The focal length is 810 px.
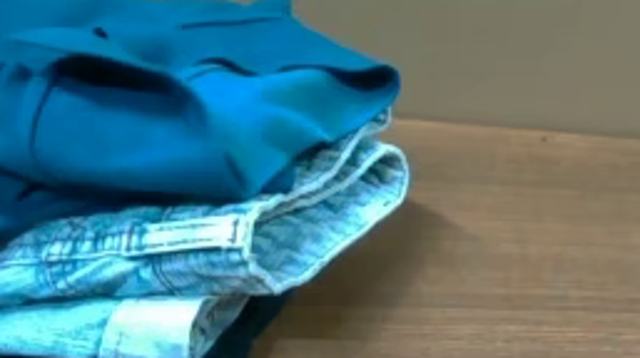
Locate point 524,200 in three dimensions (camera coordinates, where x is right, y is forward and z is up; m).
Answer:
(0.131, 0.509, -0.013)

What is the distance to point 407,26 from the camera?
0.592 metres

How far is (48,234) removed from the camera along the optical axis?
35.3 centimetres

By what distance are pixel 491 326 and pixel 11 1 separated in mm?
302

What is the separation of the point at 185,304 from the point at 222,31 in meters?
0.169

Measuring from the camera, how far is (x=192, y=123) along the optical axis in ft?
1.088

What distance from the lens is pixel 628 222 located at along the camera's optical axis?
48.4cm

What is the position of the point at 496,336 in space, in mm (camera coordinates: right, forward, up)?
(87, 389, -78)

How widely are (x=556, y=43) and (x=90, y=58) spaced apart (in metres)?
0.352

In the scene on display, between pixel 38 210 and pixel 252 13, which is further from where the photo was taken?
pixel 252 13

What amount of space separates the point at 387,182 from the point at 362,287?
0.056 metres

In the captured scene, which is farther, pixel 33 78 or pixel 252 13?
pixel 252 13

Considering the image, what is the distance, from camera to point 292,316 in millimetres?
407

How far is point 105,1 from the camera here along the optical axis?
1.584 ft

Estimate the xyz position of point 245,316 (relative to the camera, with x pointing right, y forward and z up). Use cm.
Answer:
(-3.2, 37.9, -6.3)

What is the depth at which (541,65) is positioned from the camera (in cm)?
58.7

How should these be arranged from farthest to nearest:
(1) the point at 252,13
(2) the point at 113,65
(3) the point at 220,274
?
(1) the point at 252,13 > (2) the point at 113,65 > (3) the point at 220,274

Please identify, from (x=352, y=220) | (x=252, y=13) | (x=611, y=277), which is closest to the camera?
(x=352, y=220)

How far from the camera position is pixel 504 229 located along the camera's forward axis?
47.8cm

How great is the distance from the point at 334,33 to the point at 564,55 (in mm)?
168

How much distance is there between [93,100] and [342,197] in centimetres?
12.5

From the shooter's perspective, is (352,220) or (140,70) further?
(352,220)

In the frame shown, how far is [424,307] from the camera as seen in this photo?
41.1 cm
